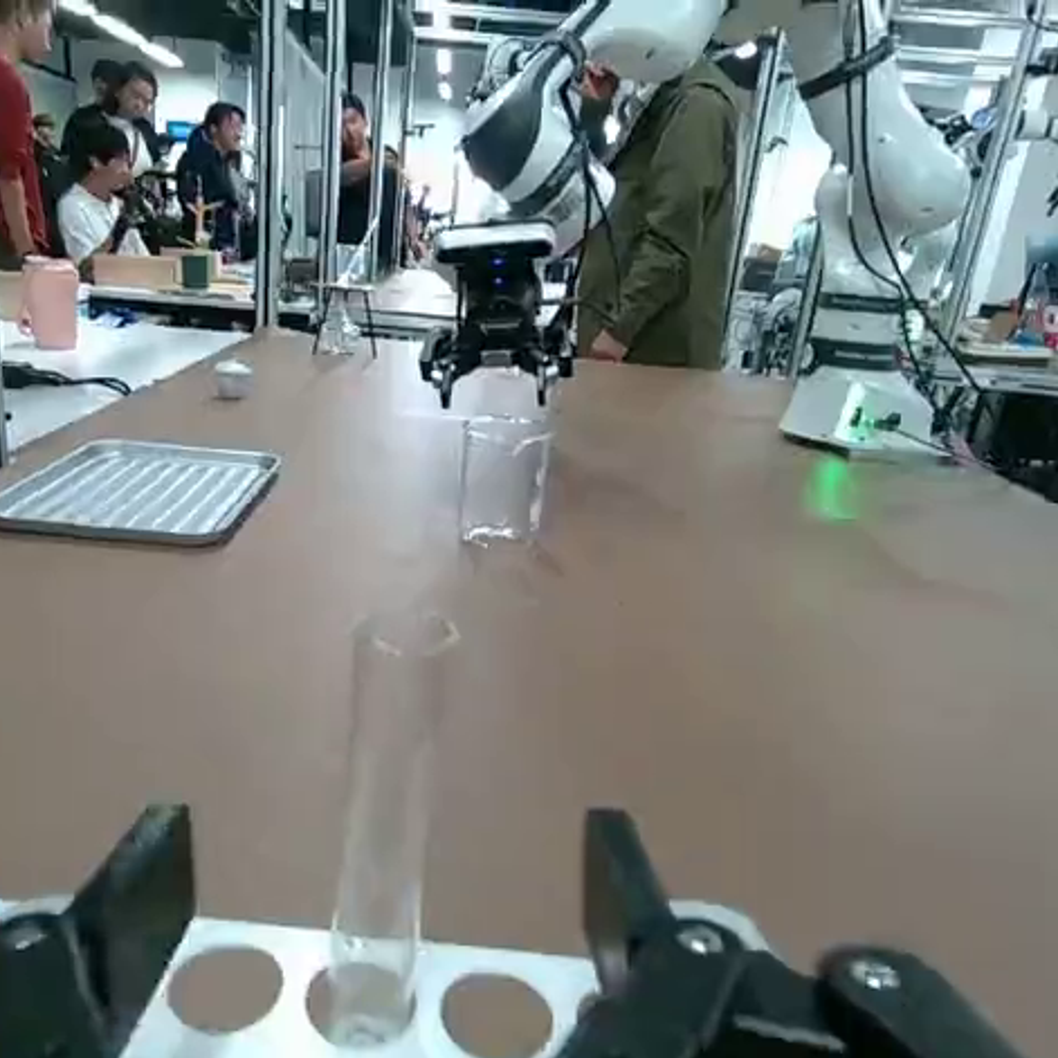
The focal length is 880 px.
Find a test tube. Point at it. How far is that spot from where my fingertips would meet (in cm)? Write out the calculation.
Where the fingertips would meet: pixel (391, 834), depth ≈ 15.6 cm
Test tube: pixel (405, 650), depth ≈ 15.5 cm
Forward = object depth − fingertip depth = 15.5 − 15.6 = -0.1 cm
Right of the fingertips ≈ 0.3 cm
Down from the fingertips ≈ -3.3 cm
Distance = √(forward² + right² + down²) = √((-0.1)² + 0.3² + (-3.3)²) = 3.3 cm
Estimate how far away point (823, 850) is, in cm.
38.8
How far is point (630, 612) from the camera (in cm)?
62.0
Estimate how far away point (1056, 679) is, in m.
0.575
